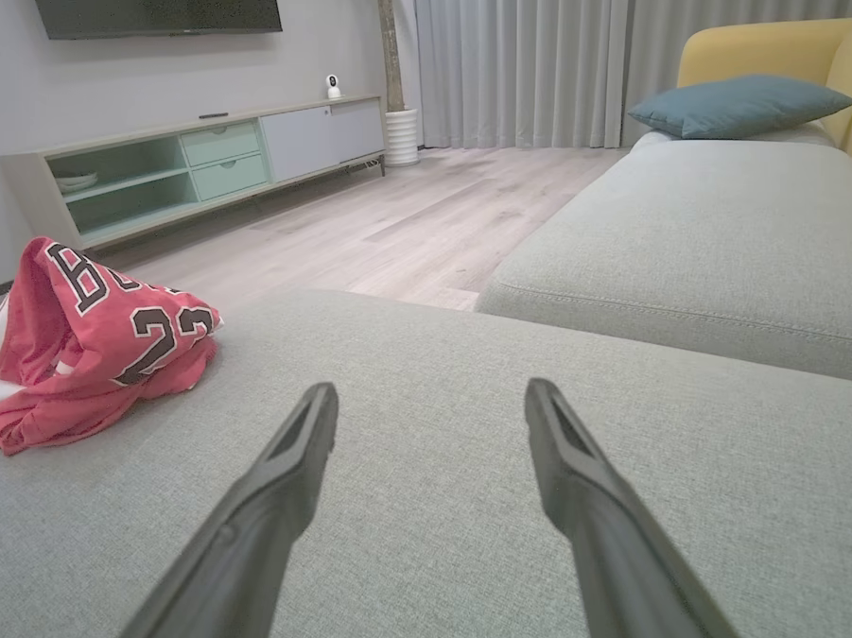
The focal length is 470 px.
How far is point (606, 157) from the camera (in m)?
3.073
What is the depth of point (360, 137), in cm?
291.1
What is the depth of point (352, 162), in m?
2.900
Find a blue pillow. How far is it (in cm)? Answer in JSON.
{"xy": [741, 102], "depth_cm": 132.6}
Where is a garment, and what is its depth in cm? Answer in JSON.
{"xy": [88, 345], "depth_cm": 32.1}
